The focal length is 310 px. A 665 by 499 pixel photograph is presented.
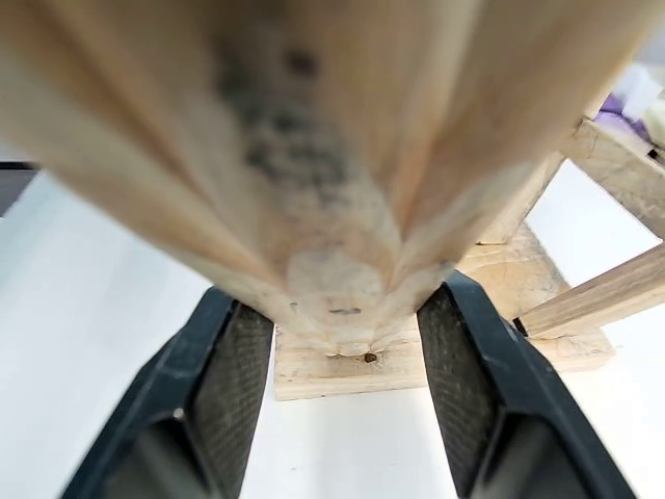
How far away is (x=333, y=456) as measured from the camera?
0.582 feet

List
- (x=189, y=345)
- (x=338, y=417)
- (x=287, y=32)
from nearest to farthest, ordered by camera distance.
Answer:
(x=287, y=32), (x=189, y=345), (x=338, y=417)

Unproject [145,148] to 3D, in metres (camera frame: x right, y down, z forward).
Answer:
(-0.026, -0.015, 0.042)

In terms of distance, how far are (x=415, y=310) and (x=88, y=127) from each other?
0.074 m

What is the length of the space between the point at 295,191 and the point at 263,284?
0.023 meters

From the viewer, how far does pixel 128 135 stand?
0.133 feet

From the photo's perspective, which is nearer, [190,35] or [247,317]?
[190,35]

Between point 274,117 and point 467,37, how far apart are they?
0.075 feet

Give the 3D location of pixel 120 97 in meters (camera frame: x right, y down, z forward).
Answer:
(-0.026, -0.019, 0.037)

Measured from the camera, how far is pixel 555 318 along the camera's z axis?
0.178 metres

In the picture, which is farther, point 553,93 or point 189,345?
point 189,345

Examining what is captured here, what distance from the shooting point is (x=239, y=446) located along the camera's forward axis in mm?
67

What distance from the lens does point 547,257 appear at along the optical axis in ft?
0.798

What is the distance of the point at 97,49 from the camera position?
34 mm

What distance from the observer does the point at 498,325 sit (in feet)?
0.205

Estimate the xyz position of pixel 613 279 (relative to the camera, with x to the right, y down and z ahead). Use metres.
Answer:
(0.121, 0.009, 0.139)

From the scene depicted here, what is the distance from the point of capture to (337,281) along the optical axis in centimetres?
6.1

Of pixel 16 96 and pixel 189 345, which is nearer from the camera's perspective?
pixel 16 96

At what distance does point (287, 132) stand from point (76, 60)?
0.024m

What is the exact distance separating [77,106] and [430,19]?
4.1 cm

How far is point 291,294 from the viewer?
2.58 inches

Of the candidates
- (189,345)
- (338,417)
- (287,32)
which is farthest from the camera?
(338,417)
